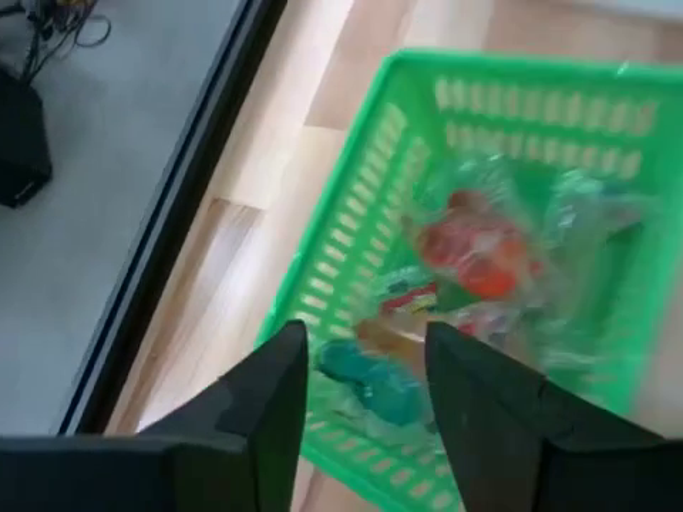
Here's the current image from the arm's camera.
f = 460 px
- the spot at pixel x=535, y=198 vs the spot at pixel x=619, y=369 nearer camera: the spot at pixel x=619, y=369
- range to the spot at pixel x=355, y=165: 18.0 cm
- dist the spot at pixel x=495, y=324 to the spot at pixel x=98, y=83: 230.6 cm
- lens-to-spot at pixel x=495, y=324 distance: 16.7 cm
